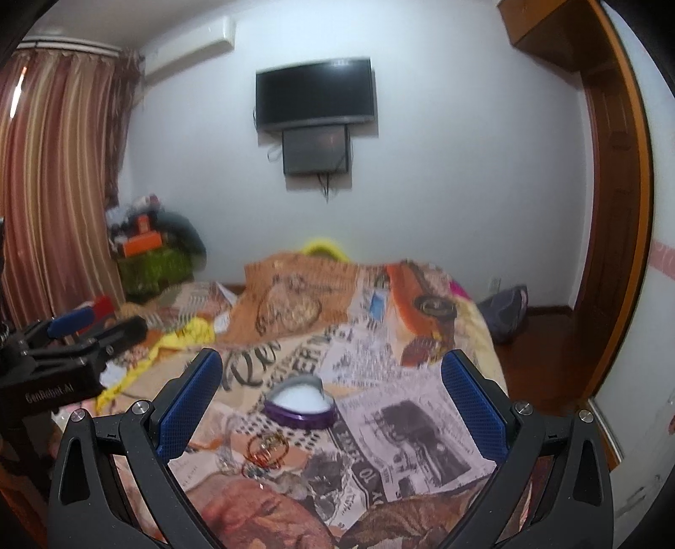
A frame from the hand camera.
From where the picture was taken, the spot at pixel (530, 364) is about 1.139 m away.
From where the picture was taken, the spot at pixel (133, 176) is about 1.686 m away.
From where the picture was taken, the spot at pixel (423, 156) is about 1.380 m away.
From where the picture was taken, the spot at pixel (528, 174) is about 1.264 m away.
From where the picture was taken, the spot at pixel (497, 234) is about 1.462 m away.
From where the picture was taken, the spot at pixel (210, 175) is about 1.615 m away.
